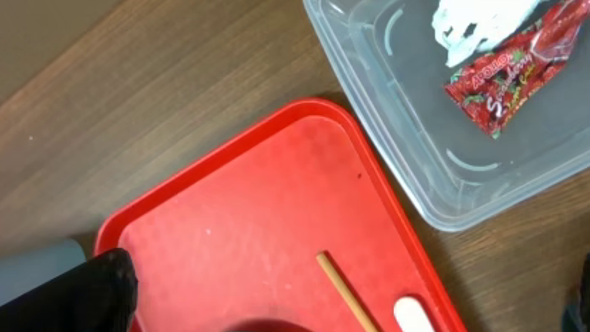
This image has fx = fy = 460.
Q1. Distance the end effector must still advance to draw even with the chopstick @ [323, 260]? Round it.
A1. 9in

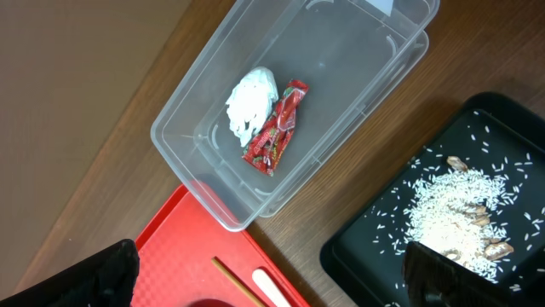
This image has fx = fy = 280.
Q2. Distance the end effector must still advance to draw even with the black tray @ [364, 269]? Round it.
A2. 7in

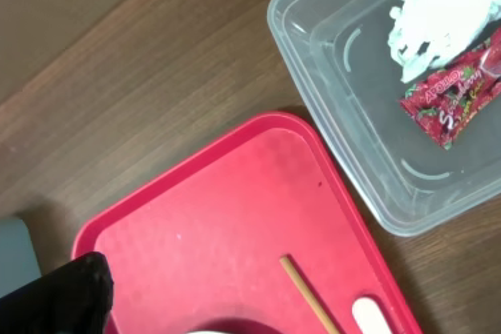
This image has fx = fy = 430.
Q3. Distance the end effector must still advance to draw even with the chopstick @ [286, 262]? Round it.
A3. 9in

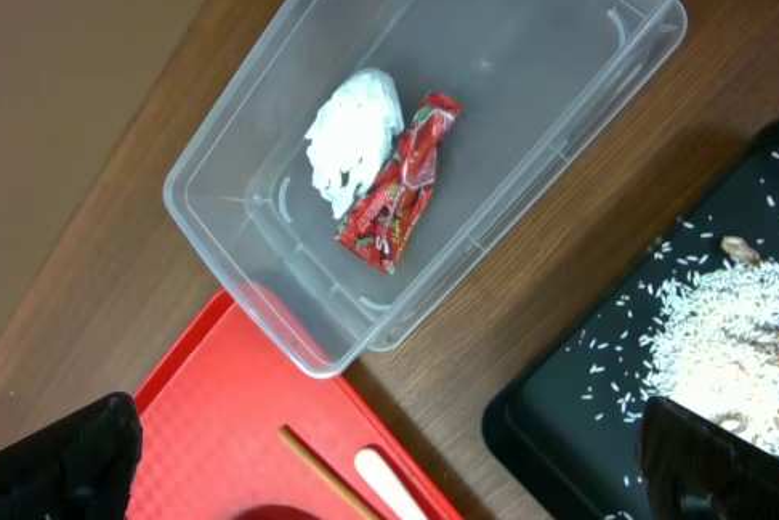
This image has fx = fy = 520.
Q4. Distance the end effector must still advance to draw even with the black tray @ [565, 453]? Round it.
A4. 7in

